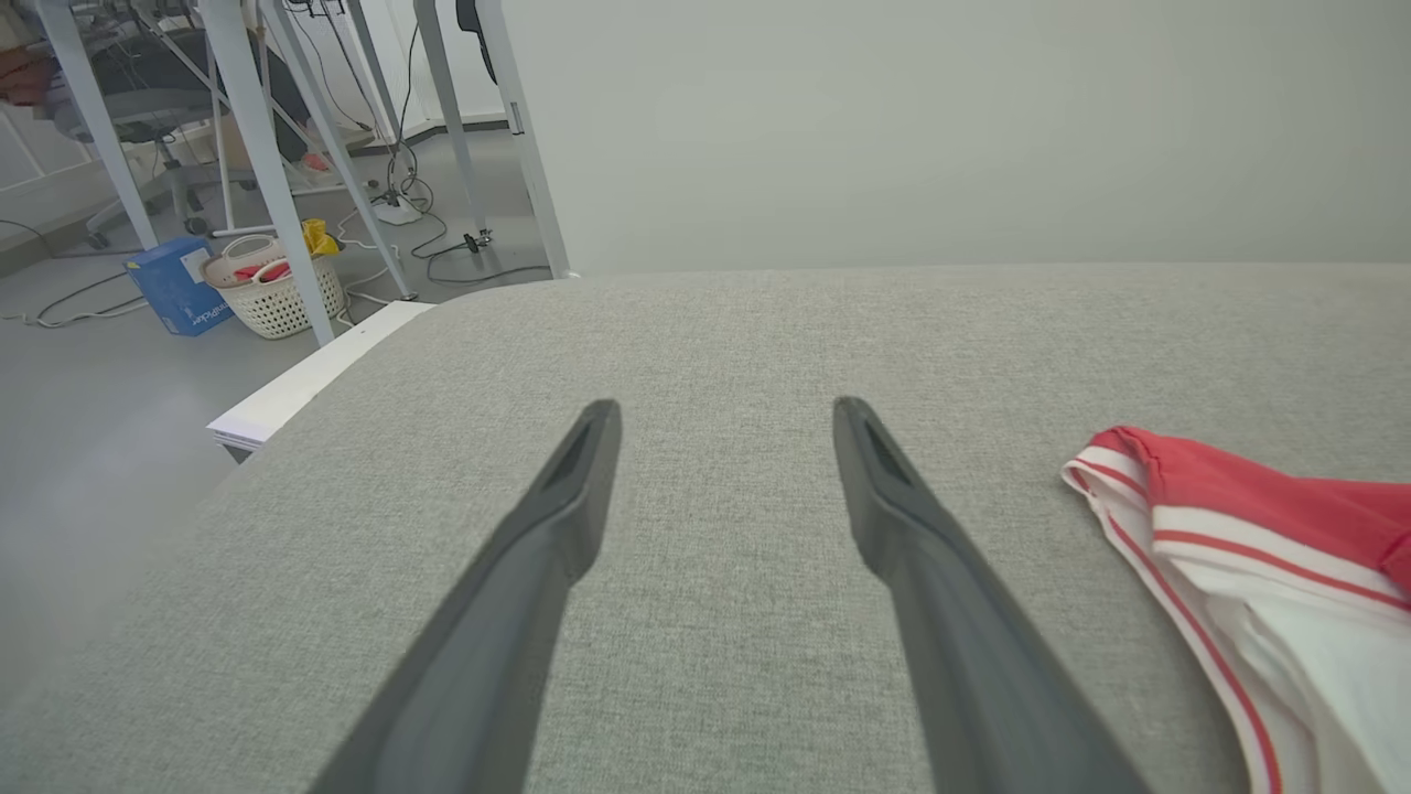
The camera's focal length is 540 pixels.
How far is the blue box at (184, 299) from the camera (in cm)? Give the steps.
Physical size ≈ 22.3 cm
Edges: (162, 243), (198, 334)
Size in pixels = √((198 − 162)² + (334 − 243)²) = 98 px
Distance from the camera = focal length × physical size ÷ size in pixels = 540 × 22.3 ÷ 98 = 122.9 cm
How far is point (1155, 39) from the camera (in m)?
0.457
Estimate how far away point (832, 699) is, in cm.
16.6
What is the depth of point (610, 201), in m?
0.661
